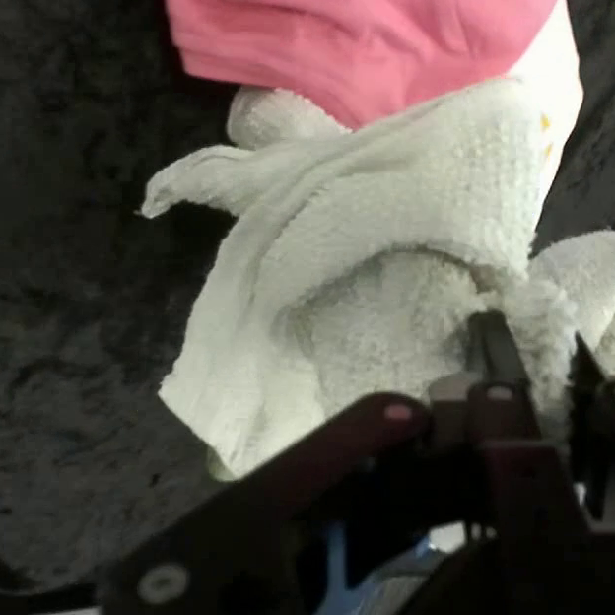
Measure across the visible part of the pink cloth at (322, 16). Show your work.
Real span ≈ 17.1 cm
Edges: (170, 16), (547, 16)
Span in pixels = 547 - 170 = 377 px
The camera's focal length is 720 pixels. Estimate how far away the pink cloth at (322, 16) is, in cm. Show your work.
Depth = focal length × real span / span in pixels = 720 × 17.1 / 377 = 32.7 cm
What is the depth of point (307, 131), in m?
0.308
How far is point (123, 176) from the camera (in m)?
0.374
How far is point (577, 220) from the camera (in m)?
0.507
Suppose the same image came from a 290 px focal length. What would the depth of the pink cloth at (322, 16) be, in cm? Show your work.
Depth = focal length × real span / span in pixels = 290 × 17.1 / 377 = 13.2 cm
